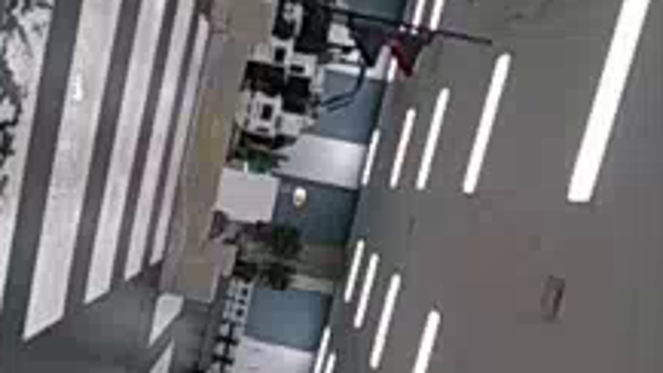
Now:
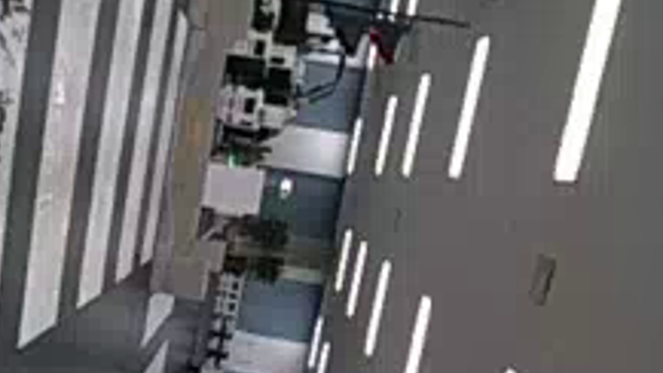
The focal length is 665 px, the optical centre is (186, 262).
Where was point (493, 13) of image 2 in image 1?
[515, 31]
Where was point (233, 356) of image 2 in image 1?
[239, 362]
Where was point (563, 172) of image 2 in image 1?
[577, 192]
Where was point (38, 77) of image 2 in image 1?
[56, 71]
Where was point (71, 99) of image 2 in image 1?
[89, 92]
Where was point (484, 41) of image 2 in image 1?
[504, 58]
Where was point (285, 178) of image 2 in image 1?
[299, 187]
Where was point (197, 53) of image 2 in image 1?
[216, 56]
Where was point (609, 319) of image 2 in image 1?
[616, 342]
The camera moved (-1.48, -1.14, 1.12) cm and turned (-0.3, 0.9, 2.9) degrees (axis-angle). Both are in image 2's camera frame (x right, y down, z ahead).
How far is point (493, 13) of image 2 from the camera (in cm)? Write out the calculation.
Same point in image 1: (515, 31)
Lens distortion: small
Without the rotation = (515, 31) rotated by (0.3, -0.9, -2.9) degrees = (491, 13)
Disparity in x = 491 - 493 = -2 px, too small to triangulate
Depth by eye: about 579.7 cm
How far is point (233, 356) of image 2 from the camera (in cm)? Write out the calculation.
Same point in image 1: (239, 362)
Lens distortion: small
Without the rotation = (239, 362) rotated by (0.3, -0.9, -2.9) degrees = (233, 356)
Disparity in x = 233 - 233 = 0 px, too small to triangulate
Depth by eye: about 1483.2 cm
